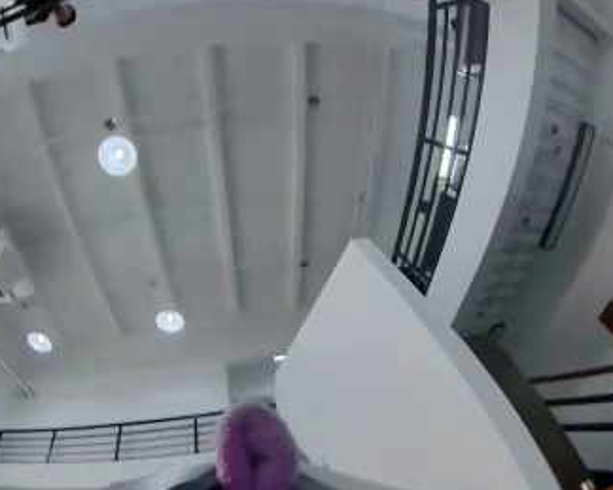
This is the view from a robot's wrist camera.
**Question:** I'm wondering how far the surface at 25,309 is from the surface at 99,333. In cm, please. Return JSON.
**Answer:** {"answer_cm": 161.8}

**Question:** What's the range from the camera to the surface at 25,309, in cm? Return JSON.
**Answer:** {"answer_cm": 381.9}

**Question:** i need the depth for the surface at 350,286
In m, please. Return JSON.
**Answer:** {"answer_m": 1.502}

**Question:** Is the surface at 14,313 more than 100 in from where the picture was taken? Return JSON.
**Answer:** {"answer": true}

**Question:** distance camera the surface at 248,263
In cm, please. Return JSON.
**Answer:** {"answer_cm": 557.8}

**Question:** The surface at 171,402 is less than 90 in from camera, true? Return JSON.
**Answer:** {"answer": false}

